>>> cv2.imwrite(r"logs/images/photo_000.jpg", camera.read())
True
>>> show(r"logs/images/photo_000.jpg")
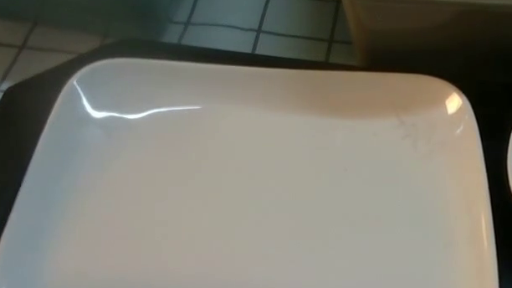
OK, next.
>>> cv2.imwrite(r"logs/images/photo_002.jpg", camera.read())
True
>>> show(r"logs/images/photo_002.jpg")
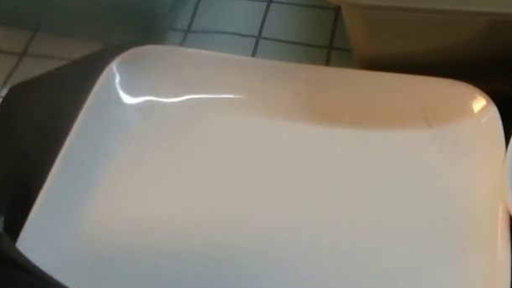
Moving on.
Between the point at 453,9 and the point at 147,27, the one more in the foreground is the point at 453,9.
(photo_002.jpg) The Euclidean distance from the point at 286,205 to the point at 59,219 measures 12 centimeters.
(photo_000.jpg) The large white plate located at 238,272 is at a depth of 39 centimeters.
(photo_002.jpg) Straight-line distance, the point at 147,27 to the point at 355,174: 17 centimeters.
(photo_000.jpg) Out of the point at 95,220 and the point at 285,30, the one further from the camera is the point at 285,30.
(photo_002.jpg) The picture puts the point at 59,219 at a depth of 41 centimeters.
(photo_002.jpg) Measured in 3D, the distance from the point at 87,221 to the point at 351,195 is 14 centimeters.
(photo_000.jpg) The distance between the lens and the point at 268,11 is 53 centimeters.
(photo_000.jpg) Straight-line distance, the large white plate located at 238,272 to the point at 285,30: 19 centimeters.
